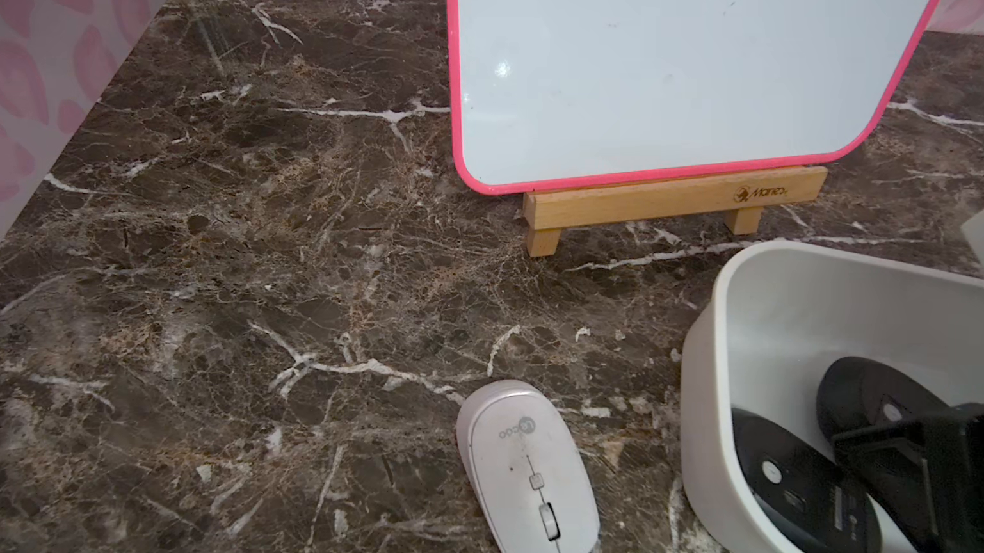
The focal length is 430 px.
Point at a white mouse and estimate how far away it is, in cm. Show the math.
Pixel: (525, 468)
Edge pixels: (478, 499), (579, 456)
Size in pixels = √((579 - 478)² + (499 - 456)²) = 110 px
Real size ≈ 5.6 cm
Distance = focal length × real size / size in pixels = 430 × 5.6 / 110 = 21.9 cm
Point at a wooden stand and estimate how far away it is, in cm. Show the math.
Pixel: (739, 193)
Edge pixels: (529, 225), (816, 196)
Size in pixels = √((816 - 529)² + (225 - 196)²) = 288 px
Real size ≈ 18.8 cm
Distance = focal length × real size / size in pixels = 430 × 18.8 / 288 = 28.1 cm
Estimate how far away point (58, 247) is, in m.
0.300
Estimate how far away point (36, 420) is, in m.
0.249
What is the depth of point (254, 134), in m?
0.355
